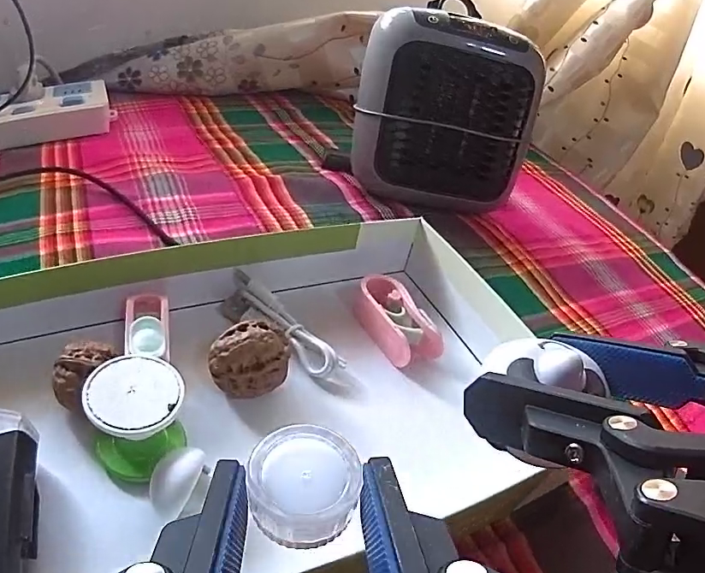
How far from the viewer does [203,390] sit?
7.86 inches

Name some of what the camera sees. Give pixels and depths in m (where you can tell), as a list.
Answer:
- pink clip [400,321]: 0.241 m
- black case [0,513]: 0.115 m
- white-topped green spool [133,398]: 0.153 m
- white tray [482,291]: 0.240 m
- white cable [293,333]
- small clear jar [304,485]

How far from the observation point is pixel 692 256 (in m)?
0.905

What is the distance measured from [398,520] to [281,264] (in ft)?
0.547

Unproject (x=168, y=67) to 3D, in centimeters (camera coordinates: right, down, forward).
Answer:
(-16.7, -21.0, 44.6)

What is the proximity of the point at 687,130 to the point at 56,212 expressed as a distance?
0.919 m

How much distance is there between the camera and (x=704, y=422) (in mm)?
252

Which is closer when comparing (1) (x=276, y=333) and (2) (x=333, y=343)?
(1) (x=276, y=333)

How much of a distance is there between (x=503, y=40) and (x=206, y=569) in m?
0.322

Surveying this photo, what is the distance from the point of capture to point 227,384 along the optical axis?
0.191 m

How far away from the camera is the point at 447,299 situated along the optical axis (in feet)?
0.860

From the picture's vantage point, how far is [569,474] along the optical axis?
19.5cm

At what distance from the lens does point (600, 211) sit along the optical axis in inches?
17.71

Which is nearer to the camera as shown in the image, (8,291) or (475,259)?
(8,291)

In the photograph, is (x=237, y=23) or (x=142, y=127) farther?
(x=237, y=23)

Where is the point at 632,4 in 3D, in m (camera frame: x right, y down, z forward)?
(0.325, -0.328, 0.480)

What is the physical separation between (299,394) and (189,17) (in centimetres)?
43.2

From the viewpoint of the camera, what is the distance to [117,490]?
15.7cm
